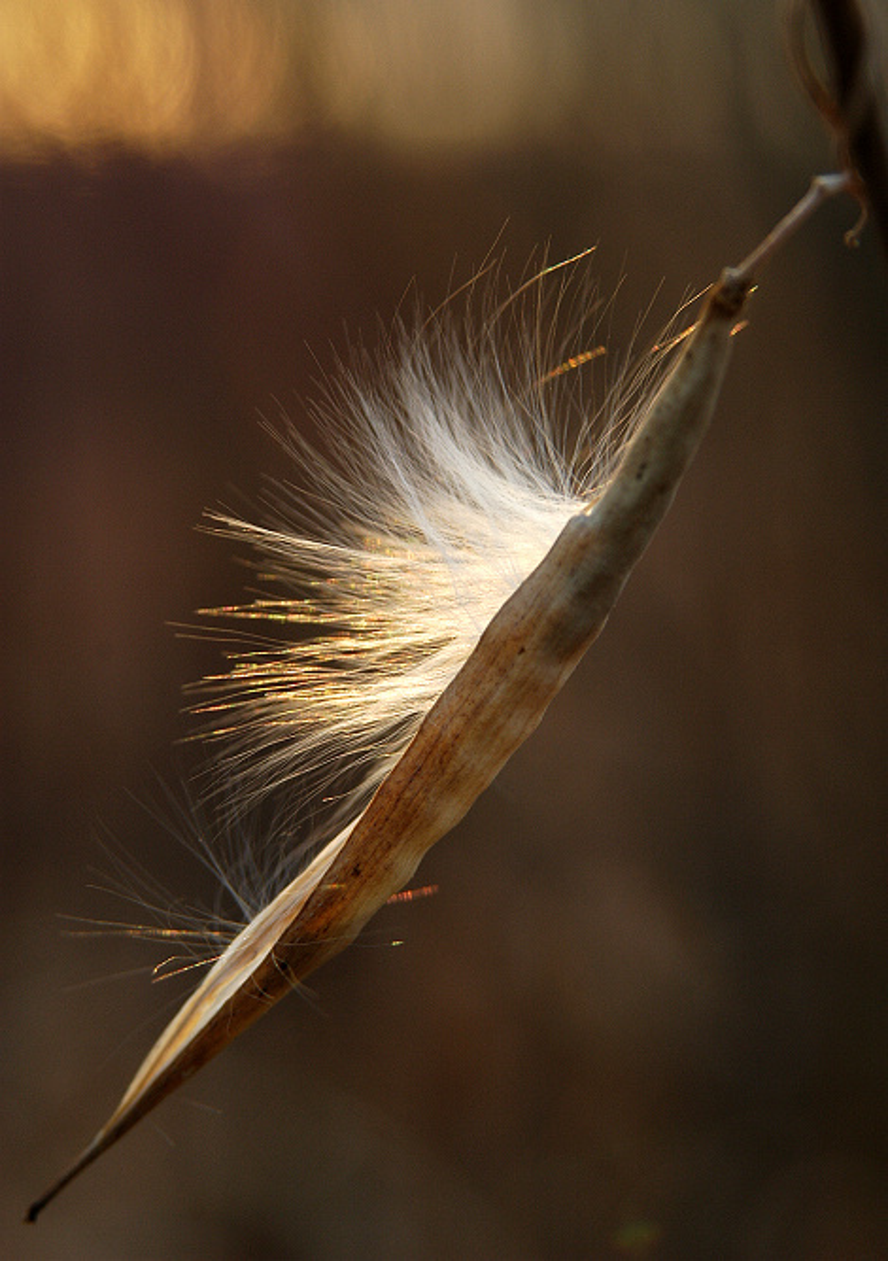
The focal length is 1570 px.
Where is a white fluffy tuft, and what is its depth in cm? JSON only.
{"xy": [409, 541], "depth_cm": 15.2}
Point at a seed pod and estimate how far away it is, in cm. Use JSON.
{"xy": [460, 725], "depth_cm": 12.0}
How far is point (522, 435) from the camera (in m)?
0.15
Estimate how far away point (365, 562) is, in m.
0.15
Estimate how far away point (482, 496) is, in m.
0.15
